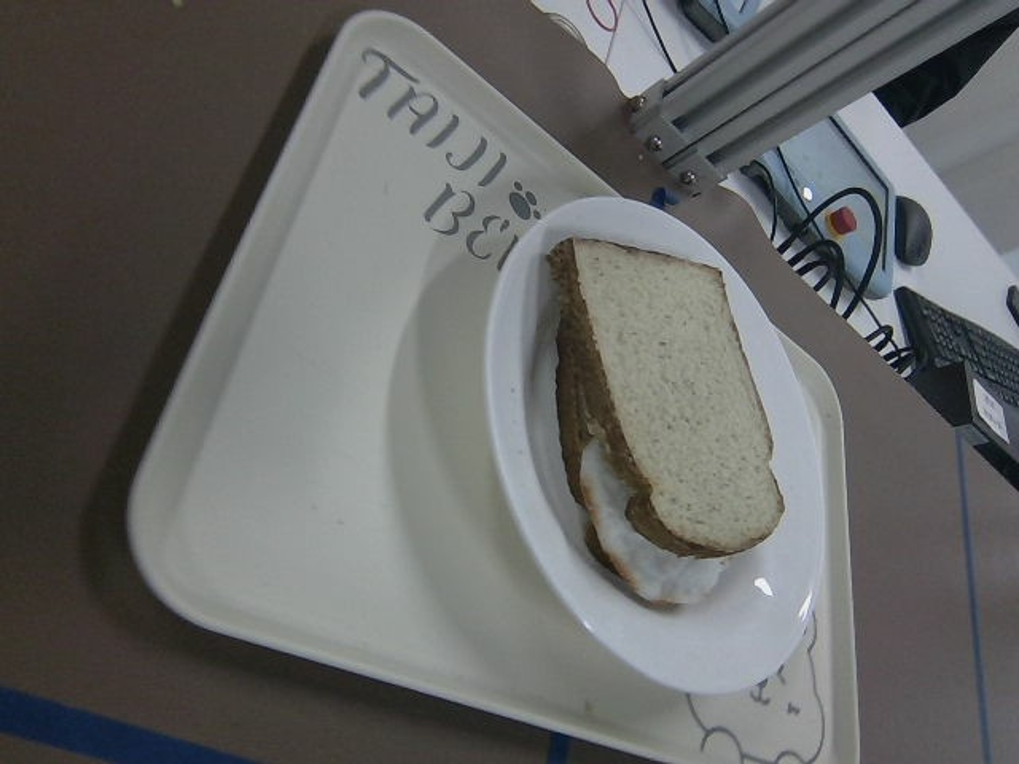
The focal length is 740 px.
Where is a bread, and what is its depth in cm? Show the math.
Pixel: (653, 378)
Edges: (631, 248), (687, 555)
Apparent size = sqrt((687 - 631)^2 + (555 - 248)^2) = 312 px
Physical size ≈ 13.2 cm
Depth = focal length * physical size / apparent size = 740 * 13.2 / 312 = 31.3 cm
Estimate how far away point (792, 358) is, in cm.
44.9
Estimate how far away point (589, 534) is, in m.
0.270
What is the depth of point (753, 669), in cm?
29.8
